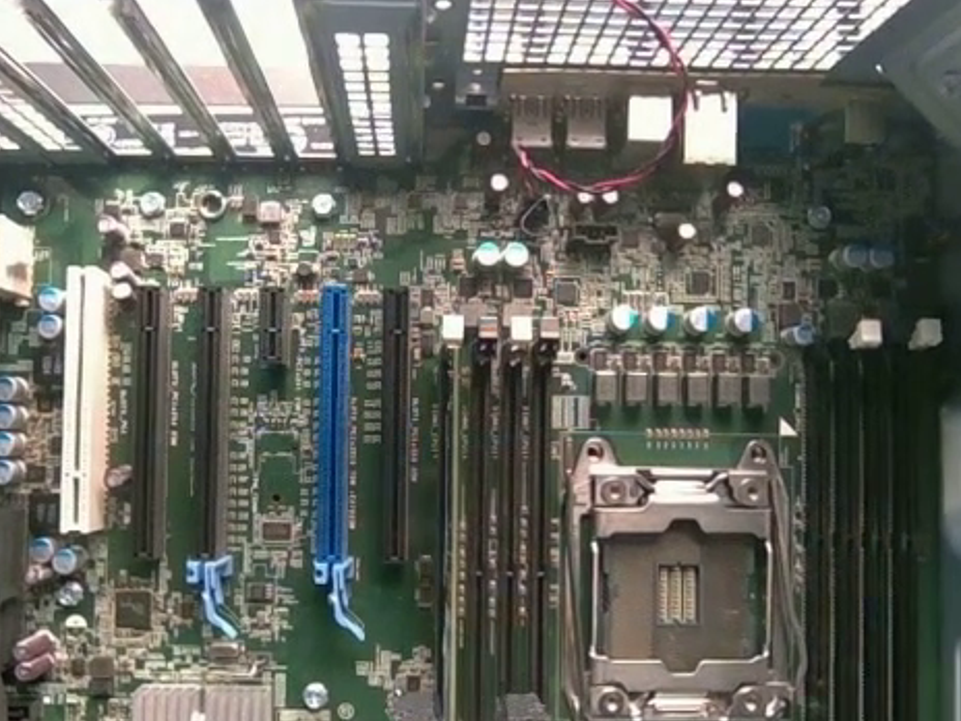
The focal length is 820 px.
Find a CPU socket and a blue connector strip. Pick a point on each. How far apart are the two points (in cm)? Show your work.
CPU socket: at (676, 589), depth ≈ 27.7 cm
Blue connector strip: at (332, 568), depth ≈ 26.7 cm
Gap in the image plane ≈ 11.6 cm
Depth gap = 27.7 − 26.7 = 1.0 cm
Distance = √(gap in the image plane² + depth gap²) = √(11.6² + 1.0²) = 11.6 cm
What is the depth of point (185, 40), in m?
0.193
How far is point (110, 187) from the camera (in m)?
0.281
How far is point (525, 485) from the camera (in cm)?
27.8
